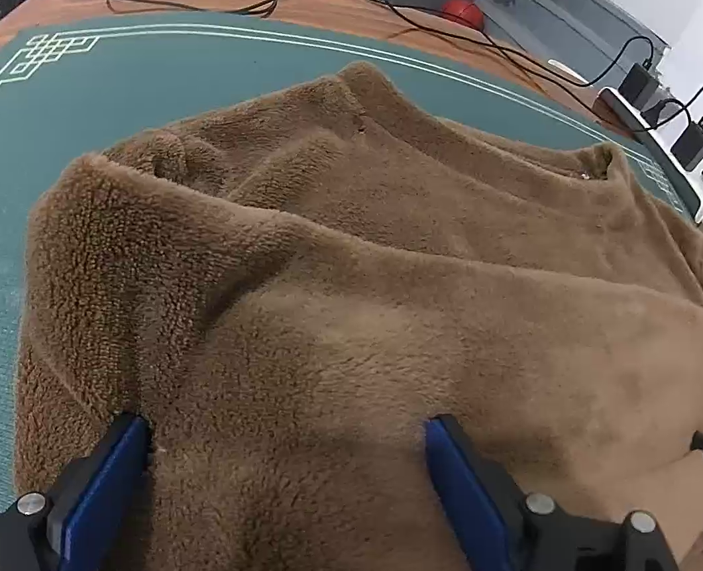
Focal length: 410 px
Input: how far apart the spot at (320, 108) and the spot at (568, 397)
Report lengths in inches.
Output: 6.6
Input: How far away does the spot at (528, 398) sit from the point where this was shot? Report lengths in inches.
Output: 5.2
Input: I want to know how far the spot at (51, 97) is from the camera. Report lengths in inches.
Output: 6.9
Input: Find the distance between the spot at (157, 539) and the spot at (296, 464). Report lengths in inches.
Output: 1.6
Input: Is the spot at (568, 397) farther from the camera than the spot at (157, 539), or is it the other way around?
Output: spot at (568, 397)
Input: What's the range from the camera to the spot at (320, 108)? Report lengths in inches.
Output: 7.3
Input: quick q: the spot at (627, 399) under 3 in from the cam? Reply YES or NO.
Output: NO
